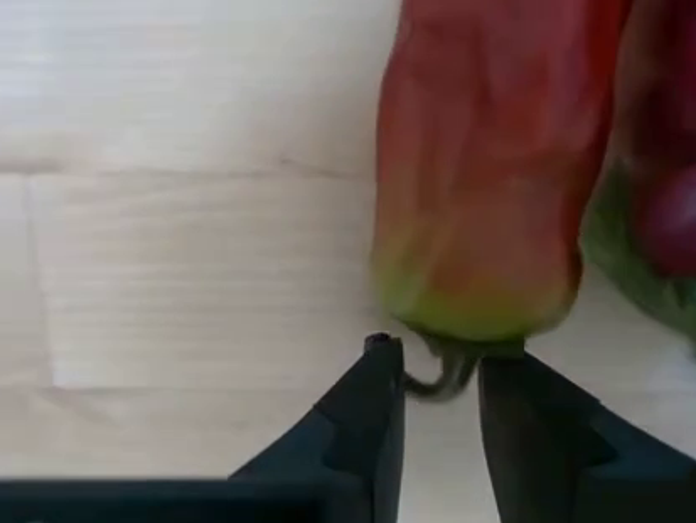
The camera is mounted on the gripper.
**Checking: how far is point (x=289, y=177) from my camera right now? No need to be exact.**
12 centimeters.

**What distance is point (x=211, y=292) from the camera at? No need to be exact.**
12 centimeters.

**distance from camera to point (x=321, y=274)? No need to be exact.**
12 centimeters.

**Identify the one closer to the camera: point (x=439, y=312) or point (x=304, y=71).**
Point (x=439, y=312).

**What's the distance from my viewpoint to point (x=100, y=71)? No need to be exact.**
11 centimeters.

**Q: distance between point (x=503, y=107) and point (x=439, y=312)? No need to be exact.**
3 centimeters.

